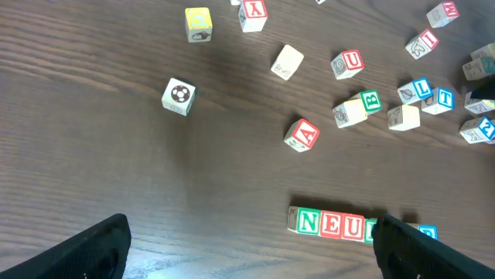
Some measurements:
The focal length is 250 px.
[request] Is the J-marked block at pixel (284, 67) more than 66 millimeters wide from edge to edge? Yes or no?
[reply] No.
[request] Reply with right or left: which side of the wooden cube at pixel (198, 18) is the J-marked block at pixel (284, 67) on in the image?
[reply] Right.
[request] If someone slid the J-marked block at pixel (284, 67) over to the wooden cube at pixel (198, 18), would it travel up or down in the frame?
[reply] Up.
